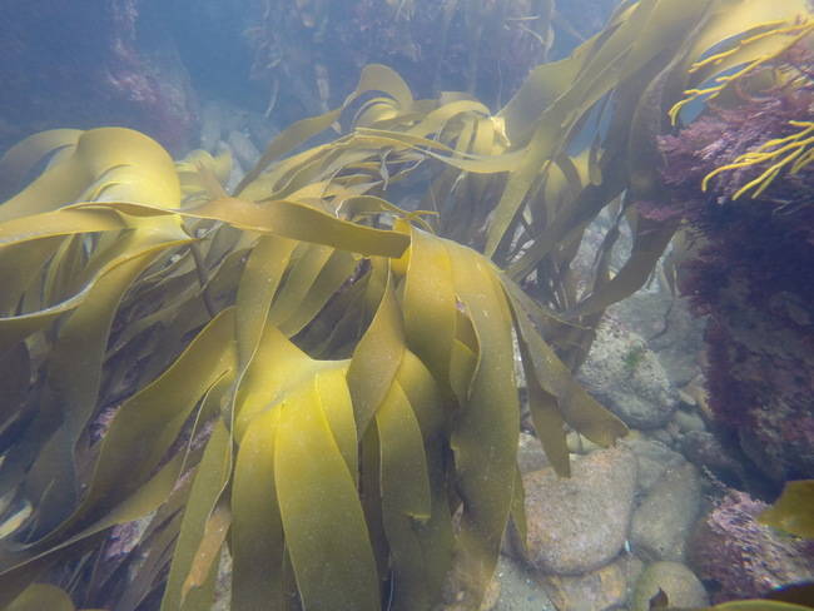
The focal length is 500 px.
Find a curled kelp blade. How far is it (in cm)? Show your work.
Location: (286, 223)
Edge pixels: (83, 205), (406, 243)
Size in the image = √((406 − 83)² + (243 − 205)²) = 325 px
Physical size ≈ 36.3 cm
Depth = focal length × physical size / size in the image = 500 × 36.3 / 325 = 55.8 cm
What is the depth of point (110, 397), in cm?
68.5
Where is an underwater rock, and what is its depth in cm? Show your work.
Location: (580, 512)
Edge pixels: (536, 569), (628, 450)
Size in the image = √((628 − 536)² + (569 − 450)²) = 150 px
Physical size ≈ 23.0 cm
Depth = focal length × physical size / size in the image = 500 × 23.0 / 150 = 76.7 cm
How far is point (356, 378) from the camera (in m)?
0.537
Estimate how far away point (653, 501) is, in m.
0.879
